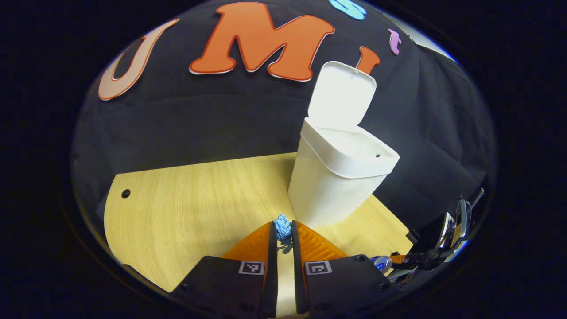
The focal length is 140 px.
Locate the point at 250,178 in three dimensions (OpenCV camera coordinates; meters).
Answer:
(-0.121, 0.066, 0.507)

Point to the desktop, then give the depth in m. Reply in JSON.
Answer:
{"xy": [185, 208], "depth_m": 0.332}

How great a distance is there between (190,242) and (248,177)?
329 mm

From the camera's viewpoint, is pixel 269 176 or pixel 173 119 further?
pixel 269 176

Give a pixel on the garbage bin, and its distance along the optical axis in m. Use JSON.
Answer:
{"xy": [336, 177], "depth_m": 0.240}

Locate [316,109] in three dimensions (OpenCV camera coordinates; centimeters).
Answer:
(8.3, -15.1, 32.8)

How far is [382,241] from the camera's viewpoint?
1.172 ft

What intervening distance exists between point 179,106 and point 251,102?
0.222 metres

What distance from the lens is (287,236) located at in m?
0.112

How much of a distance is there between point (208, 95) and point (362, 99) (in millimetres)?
417

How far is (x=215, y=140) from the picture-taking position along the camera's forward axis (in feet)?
1.460

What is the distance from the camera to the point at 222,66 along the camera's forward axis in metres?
0.263

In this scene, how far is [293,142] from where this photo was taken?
620 mm

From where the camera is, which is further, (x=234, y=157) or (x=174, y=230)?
(x=234, y=157)

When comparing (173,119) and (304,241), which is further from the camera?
(173,119)

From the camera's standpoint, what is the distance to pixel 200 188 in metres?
0.408

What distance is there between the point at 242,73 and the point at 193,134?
0.263 metres

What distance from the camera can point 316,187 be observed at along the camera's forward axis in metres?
0.288

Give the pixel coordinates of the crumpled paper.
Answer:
(282, 227)

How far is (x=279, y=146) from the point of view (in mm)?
604
